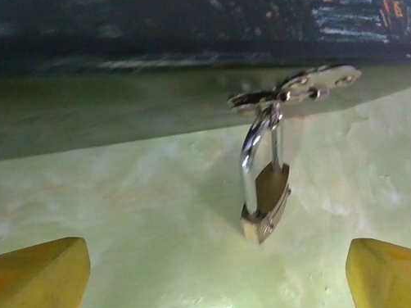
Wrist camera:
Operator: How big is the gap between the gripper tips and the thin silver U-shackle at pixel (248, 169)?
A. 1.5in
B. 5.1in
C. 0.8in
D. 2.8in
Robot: C.
